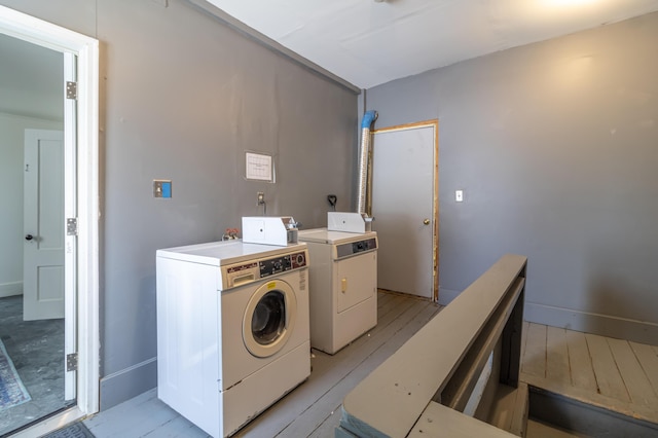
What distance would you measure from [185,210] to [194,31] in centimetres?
131

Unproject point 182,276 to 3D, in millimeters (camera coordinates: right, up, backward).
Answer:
(-820, -319, -1643)

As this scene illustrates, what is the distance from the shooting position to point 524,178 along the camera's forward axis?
9.37 ft

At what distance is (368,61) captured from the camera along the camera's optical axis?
3119 millimetres

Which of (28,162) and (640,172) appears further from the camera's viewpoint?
(28,162)

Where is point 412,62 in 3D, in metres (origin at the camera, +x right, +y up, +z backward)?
(0.90, 1.68, -3.15)

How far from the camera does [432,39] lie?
270 cm

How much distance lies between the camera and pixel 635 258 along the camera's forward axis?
242cm

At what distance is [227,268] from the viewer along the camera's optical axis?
4.78 ft

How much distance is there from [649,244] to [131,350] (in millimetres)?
3928

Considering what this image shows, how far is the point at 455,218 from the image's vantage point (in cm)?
324

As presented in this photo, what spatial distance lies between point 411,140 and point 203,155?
240cm

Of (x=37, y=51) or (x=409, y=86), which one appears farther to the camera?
(x=409, y=86)

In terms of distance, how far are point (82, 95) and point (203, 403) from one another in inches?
72.3

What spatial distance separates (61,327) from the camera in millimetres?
2928

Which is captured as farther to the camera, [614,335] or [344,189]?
[344,189]

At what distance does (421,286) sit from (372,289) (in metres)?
1.08

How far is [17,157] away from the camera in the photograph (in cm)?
393

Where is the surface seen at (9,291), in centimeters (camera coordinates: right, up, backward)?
(-424, -96, -390)

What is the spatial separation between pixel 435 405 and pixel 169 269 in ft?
5.36

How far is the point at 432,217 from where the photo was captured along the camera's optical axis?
11.2 ft

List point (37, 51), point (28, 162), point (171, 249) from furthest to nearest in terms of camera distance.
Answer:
1. point (28, 162)
2. point (37, 51)
3. point (171, 249)

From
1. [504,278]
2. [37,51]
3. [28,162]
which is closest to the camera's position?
[504,278]
